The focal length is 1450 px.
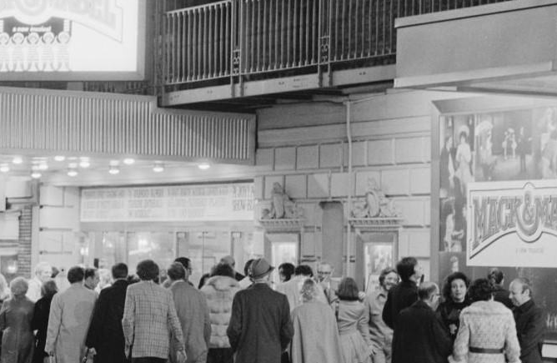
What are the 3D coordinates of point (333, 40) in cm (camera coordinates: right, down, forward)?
(79, -202, 2086)

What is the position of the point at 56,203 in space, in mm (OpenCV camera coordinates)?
(-4363, 425, 28330)

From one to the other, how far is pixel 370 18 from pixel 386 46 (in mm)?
449

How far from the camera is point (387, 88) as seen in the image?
20.6 metres

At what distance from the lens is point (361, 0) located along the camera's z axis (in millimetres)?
22438

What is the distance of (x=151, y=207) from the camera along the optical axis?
87.5ft

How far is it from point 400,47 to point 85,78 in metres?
9.84

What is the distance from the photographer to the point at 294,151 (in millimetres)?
22781

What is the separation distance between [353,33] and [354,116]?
1.40m

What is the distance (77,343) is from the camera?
18.1 m

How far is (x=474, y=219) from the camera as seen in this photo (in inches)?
749

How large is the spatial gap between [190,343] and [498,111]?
5.06 meters

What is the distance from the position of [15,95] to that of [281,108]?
13.9 feet

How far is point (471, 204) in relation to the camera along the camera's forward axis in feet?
62.6

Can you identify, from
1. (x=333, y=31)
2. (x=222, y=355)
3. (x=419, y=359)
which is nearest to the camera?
(x=419, y=359)

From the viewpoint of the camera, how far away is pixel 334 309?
17.8m

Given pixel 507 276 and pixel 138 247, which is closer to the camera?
pixel 507 276

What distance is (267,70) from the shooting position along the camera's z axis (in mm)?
21733

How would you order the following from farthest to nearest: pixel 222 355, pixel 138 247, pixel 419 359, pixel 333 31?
1. pixel 138 247
2. pixel 333 31
3. pixel 222 355
4. pixel 419 359

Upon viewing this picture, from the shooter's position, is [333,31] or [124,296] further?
[333,31]

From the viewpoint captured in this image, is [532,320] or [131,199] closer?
[532,320]

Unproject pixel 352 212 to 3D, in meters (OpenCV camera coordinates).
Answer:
(1.09, 0.46, 21.41)

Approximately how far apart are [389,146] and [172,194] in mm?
6452
